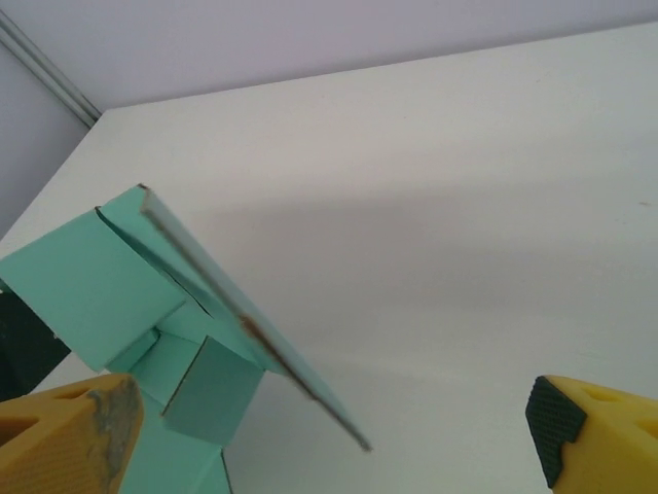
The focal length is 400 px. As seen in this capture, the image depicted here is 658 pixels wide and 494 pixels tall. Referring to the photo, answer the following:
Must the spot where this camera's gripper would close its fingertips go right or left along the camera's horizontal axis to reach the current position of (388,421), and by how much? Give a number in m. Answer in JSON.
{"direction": "right", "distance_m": 0.038}

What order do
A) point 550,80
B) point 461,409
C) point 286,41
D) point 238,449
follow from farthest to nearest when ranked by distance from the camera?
point 286,41 > point 550,80 > point 238,449 > point 461,409

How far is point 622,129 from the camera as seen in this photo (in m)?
0.341

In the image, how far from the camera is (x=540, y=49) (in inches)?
17.10

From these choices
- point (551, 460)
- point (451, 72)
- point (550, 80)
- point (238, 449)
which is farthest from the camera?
point (451, 72)

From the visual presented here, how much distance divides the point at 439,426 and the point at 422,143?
273 mm

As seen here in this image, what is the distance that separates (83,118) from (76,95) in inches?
1.68

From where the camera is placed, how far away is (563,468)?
81mm

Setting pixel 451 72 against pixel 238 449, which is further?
pixel 451 72

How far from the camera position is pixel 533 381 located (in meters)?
0.257

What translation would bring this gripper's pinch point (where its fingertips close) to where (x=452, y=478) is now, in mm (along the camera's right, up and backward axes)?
(73, -105, -148)

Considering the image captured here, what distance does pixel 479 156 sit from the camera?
0.378 metres

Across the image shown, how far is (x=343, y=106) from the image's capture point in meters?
0.498

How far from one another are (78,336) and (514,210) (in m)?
0.315

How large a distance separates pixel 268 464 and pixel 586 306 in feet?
0.808

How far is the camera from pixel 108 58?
0.661 metres

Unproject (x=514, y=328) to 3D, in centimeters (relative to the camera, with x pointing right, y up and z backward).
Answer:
(12.8, -5.7, -27.9)

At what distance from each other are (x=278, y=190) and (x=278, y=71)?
0.246m

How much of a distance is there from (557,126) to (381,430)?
308mm

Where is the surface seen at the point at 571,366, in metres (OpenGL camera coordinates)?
(0.153, -0.077, -0.254)

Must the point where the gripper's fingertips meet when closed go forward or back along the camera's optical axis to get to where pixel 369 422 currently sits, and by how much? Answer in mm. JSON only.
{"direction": "forward", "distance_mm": 183}

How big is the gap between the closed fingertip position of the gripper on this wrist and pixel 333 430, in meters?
0.210

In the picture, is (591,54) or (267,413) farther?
(591,54)

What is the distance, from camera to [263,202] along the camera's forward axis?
0.446 m

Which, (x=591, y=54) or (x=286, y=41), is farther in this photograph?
(x=286, y=41)

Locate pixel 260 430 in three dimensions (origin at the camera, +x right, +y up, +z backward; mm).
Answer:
(-53, -138, -299)

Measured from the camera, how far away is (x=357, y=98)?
0.499 m
